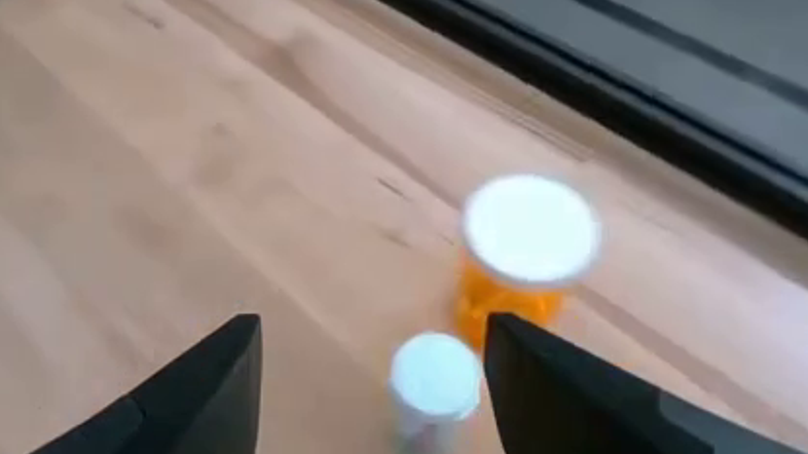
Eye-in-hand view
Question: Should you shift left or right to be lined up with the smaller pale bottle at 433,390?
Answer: Right.

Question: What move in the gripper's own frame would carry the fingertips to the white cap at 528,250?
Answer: Right 5.6 cm, down 2.3 cm, forward 9.5 cm.

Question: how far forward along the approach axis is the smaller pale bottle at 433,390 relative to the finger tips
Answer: 6.2 cm.

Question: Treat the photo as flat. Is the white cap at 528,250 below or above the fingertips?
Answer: Above.

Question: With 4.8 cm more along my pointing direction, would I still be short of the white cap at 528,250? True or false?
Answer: True.

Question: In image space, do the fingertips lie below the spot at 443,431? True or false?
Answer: False.

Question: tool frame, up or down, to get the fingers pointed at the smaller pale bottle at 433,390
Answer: Down.

